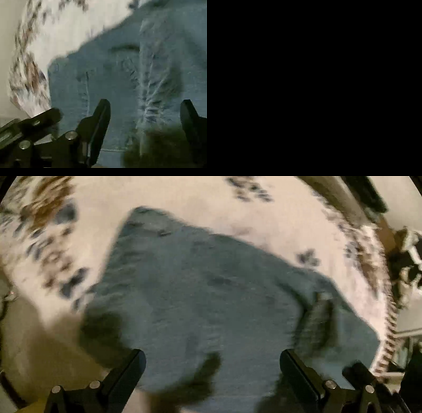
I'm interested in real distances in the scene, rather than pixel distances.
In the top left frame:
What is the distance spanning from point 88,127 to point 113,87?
11.7cm

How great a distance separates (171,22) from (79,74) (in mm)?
164

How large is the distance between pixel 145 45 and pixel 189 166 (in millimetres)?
132

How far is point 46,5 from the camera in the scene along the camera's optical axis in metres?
0.496

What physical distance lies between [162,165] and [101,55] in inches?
6.35

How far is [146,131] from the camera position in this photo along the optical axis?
164 mm

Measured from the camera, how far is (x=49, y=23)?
0.424 meters

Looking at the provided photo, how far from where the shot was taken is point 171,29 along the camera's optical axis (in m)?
0.147

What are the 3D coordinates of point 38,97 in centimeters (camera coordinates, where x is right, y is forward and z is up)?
(-18.5, 44.2, -4.2)

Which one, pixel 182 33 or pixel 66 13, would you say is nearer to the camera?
pixel 182 33

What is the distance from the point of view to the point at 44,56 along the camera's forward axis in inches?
16.13

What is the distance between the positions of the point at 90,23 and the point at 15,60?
0.660m

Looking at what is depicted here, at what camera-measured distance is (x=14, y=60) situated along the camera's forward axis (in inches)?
30.25

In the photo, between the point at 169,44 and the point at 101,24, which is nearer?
the point at 169,44

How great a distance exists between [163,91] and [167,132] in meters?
0.041

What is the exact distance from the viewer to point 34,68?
1.561 feet

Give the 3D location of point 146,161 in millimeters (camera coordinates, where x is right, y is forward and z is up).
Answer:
(42, 162, -87)

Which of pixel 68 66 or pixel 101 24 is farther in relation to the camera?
pixel 68 66

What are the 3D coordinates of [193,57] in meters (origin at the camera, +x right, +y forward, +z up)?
(0.081, 0.132, 0.023)

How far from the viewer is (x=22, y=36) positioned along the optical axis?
27.55 inches

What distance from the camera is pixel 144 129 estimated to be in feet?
0.544

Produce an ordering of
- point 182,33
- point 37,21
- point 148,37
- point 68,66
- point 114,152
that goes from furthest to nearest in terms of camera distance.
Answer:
point 37,21 > point 68,66 > point 114,152 > point 148,37 > point 182,33

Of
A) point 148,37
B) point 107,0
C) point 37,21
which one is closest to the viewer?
point 148,37
